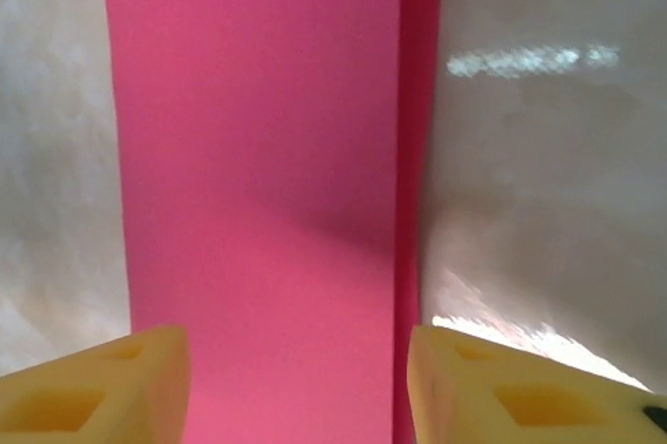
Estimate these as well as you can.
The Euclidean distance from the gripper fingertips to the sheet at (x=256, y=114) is 56 mm.
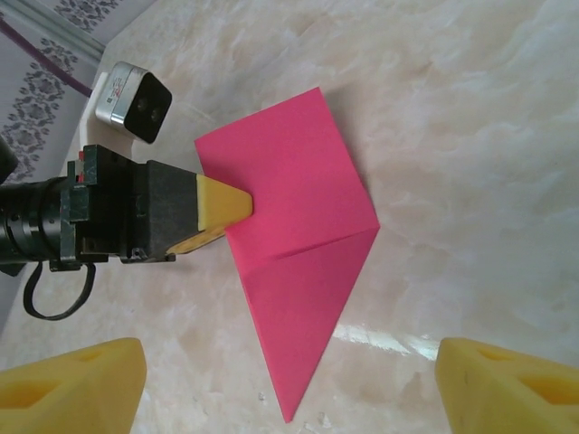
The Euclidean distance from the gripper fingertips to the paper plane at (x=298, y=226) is 133 mm.
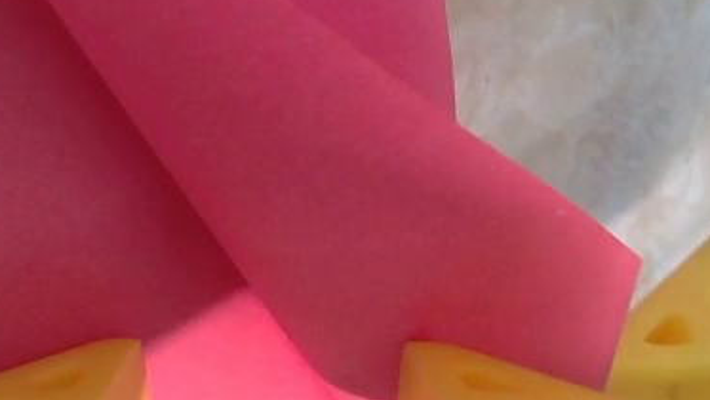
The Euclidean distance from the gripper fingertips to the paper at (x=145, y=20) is 47 mm.
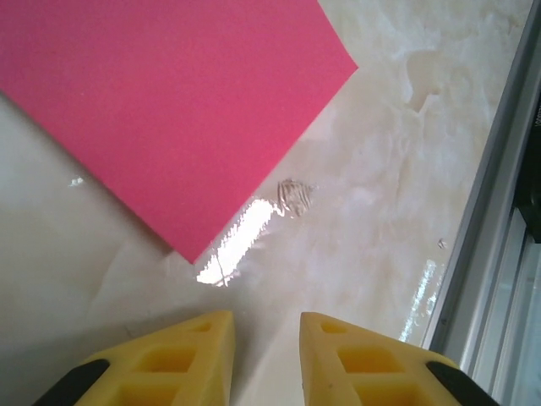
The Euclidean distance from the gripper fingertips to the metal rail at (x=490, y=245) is 190 mm.
